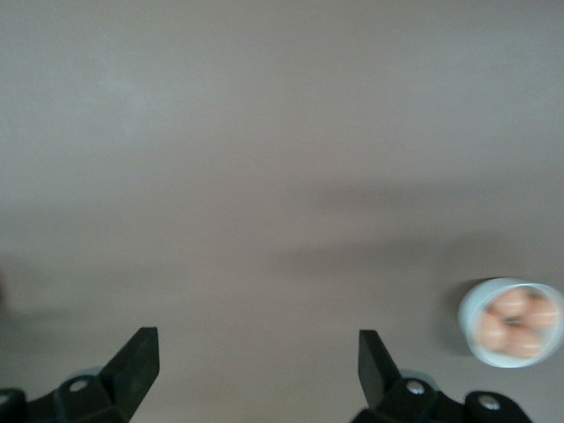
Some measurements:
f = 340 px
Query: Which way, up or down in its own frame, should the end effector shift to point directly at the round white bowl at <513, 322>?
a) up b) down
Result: b
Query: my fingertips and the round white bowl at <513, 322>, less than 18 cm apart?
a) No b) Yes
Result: a
